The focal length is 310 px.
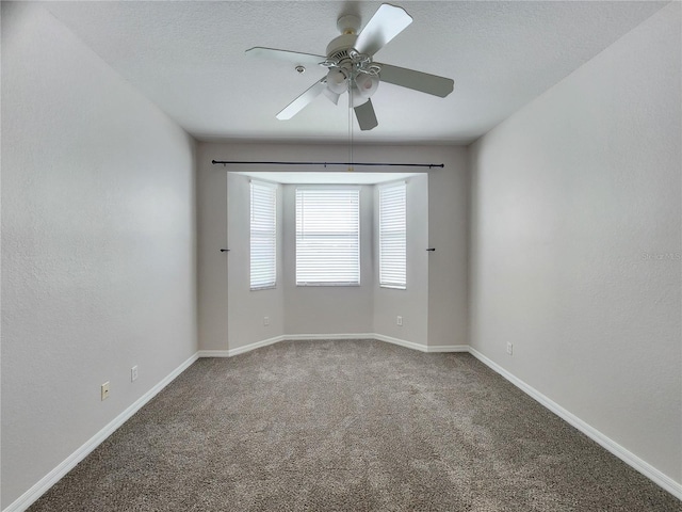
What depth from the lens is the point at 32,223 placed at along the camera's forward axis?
62.2 inches

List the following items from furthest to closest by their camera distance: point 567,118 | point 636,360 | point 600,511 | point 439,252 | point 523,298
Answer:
point 439,252 → point 523,298 → point 567,118 → point 636,360 → point 600,511

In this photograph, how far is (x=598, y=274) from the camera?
2023 mm

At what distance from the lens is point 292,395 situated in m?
2.70

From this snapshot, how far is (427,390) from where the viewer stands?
2.77 meters

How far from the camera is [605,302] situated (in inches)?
77.8

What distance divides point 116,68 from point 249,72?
914mm

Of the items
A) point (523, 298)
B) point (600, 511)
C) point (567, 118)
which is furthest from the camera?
point (523, 298)

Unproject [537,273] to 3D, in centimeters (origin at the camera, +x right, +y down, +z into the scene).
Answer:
(166, 15, 260)

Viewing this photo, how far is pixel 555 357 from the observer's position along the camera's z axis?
2406 mm

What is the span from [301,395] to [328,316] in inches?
65.9

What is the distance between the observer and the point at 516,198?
2889 mm

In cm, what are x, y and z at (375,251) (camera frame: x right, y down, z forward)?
(49, -7, 439)

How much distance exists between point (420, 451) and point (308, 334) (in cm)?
256

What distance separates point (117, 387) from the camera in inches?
87.7

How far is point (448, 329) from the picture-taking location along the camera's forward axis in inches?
151

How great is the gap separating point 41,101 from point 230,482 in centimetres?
226

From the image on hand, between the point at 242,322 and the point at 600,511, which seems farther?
the point at 242,322

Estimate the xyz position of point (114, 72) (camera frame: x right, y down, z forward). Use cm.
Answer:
(-159, -129, 217)

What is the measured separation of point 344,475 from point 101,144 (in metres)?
2.57

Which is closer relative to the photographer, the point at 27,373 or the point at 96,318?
the point at 27,373

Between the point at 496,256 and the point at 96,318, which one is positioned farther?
the point at 496,256

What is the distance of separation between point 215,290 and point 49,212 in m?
2.08
